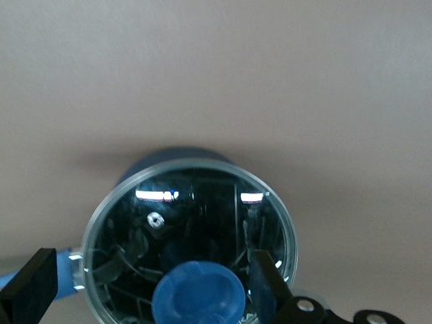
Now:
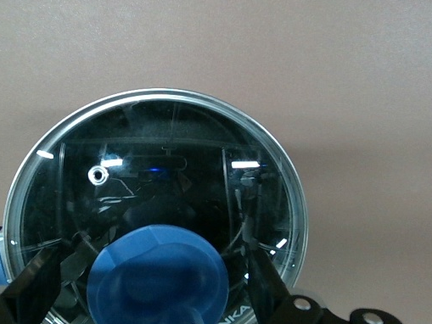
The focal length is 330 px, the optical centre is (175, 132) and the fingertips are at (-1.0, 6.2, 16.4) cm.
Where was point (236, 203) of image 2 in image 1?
[243, 232]
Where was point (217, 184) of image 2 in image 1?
[228, 217]
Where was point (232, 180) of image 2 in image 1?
[241, 213]
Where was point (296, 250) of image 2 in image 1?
[289, 268]
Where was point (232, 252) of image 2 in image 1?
[239, 269]
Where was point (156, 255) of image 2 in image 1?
[199, 280]
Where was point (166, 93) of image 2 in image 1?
[195, 161]
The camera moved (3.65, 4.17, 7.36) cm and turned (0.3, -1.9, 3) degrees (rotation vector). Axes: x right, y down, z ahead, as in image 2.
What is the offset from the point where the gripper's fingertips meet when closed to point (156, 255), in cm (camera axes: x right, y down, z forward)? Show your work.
Same point in image 1: (199, 280)
Lens distortion: small
Without the rotation = (199, 280) rotated by (-0.3, 1.9, -3) degrees = (218, 281)
Disparity in x = 218 - 156 = 62 px
Pixels from centre = 218 - 175 = 43 px
Depth = (focal length × move right - pixels from centre × move ahead) / disparity = (330 × 3.65 - 43 × 7.36) / 62 = (1204.5 - 316.48) / 62 = 888.02 / 62 = 14.3 cm
Right of the camera = (x - centre x) × depth / focal length = (156 - 175) × 14.3 / 330 = -0.8 cm
Down from the camera = (y - centre y) × depth / focal length = (255 - 132) × 14.3 / 330 = 5.3 cm
Offset = (right, down, depth) - fingertips = (-0.8, 5.3, 14.3) - (-1.0, 6.2, 16.4) = (0.2, -0.9, -2.1) cm
Between the fingers? maybe
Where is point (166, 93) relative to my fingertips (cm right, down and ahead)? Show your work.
Same point in image 1: (195, 161)
Lens distortion: small
Without the rotation = (195, 161) rotated by (-0.3, 1.9, -3) degrees = (208, 161)
Disparity in y = 161 - 93 = 68 px
Pixels from centre = 161 - 132 = 29 px
Depth = (focal length × move down - pixels from centre × move ahead) / disparity = (330 × 4.17 - 29 × 7.36) / 68 = (1376.1 - 213.44) / 68 = 1162.66 / 68 = 17.1 cm
Right of the camera = (x - centre x) × depth / focal length = (166 - 175) × 17.1 / 330 = -0.5 cm
Down from the camera = (y - centre y) × depth / focal length = (93 - 132) × 17.1 / 330 = -2.0 cm
Offset = (right, down, depth) - fingertips = (-0.5, -2.0, 17.1) - (-1.0, 6.2, 16.4) = (0.5, -8.2, 0.7) cm
Between the fingers? no
